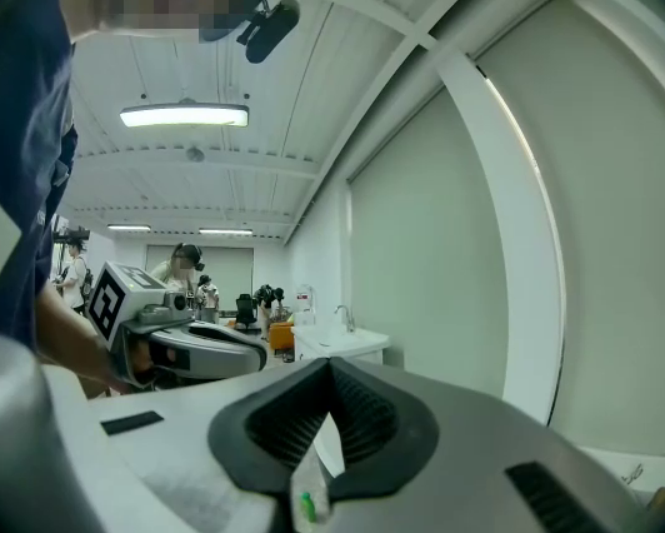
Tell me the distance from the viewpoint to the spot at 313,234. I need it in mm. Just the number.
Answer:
2928
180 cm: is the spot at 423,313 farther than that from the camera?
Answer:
Nope.
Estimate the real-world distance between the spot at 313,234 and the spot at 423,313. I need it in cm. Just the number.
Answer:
215.2
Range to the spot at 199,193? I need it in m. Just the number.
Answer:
2.558
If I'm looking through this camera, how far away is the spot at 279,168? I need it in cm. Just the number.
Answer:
201.7
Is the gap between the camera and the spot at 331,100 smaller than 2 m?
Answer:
Yep.
